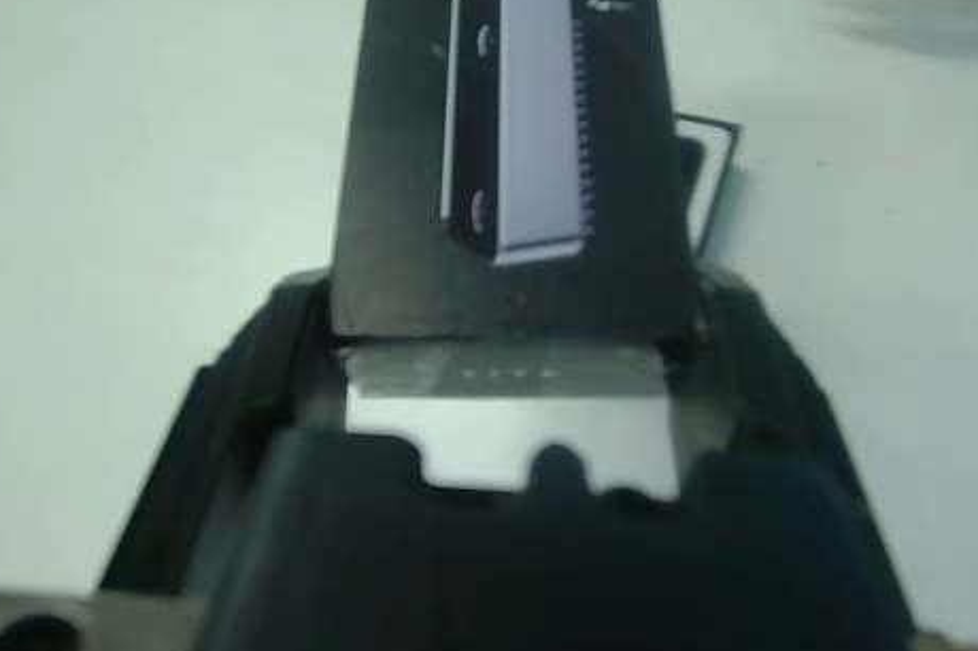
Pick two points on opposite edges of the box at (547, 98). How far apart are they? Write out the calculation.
True size ≈ 5.3 cm
Opposite edges: (356, 98), (668, 98)
Size in the image = 668 - 356 = 312 px
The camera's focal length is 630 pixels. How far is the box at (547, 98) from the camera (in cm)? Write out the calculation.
Distance = focal length × true size / size in the image = 630 × 5.3 / 312 = 10.7 cm
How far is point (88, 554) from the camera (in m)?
0.229
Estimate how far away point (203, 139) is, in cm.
30.5
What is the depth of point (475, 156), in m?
0.102
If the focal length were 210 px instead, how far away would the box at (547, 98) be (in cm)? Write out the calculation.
Distance = focal length × true size / size in the image = 210 × 5.3 / 312 = 3.6 cm
